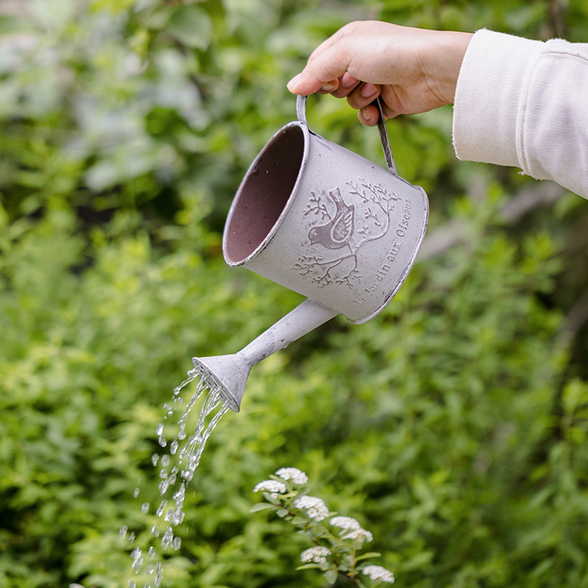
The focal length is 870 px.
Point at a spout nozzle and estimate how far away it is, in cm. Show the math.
Pixel: (226, 376)
Edges: (207, 357), (242, 397)
Span in the image = √((242 − 207)² + (397 − 357)²) = 53 px
Physical span ≈ 4.0 cm
Depth = focal length × physical span / span in the image = 870 × 4.0 / 53 = 65.7 cm
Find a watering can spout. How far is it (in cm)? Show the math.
Pixel: (258, 351)
Edges: (208, 385), (323, 306)
Span in the image = √((323 − 208)² + (385 − 306)²) = 140 px
Physical span ≈ 10.6 cm
Depth = focal length × physical span / span in the image = 870 × 10.6 / 140 = 65.9 cm
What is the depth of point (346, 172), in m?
0.655
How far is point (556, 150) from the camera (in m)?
0.623
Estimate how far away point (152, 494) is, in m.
0.905
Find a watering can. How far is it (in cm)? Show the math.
Pixel: (318, 237)
Edges: (226, 403), (380, 103)
Span in the image = √((380 − 226)² + (403 − 103)²) = 337 px
Physical span ≈ 25.7 cm
Depth = focal length × physical span / span in the image = 870 × 25.7 / 337 = 66.3 cm
